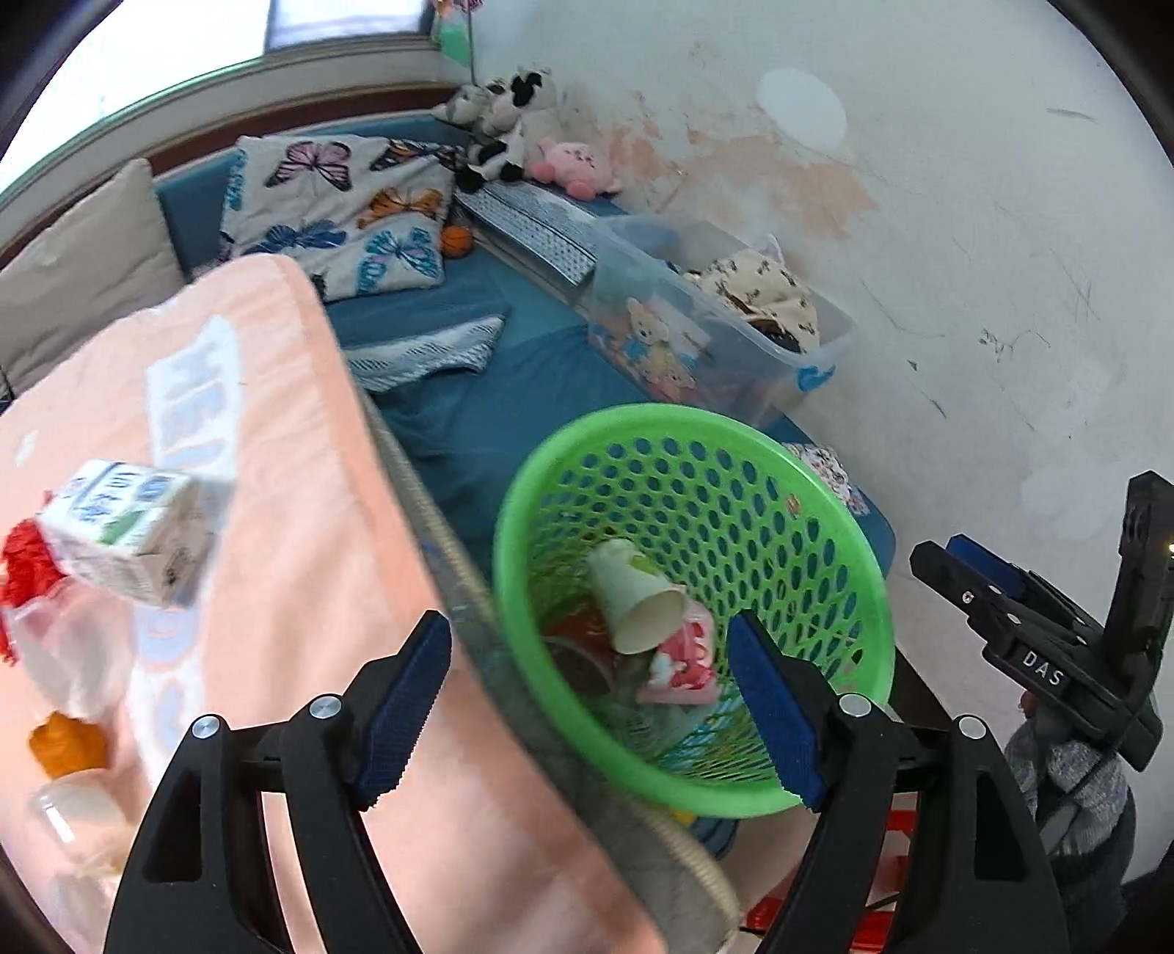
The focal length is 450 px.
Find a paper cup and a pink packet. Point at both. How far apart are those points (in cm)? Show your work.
Paper cup: pixel (635, 599), depth ≈ 34.5 cm
Pink packet: pixel (683, 661), depth ≈ 37.7 cm
Difference across the image ≈ 8.2 cm
Depth difference = 37.7 − 34.5 = 3.2 cm
Total distance = √(difference across the image² + depth difference²) = √(8.2² + 3.2²) = 8.8 cm
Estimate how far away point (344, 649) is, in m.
0.18
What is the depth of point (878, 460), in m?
0.75
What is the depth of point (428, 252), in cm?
87.8
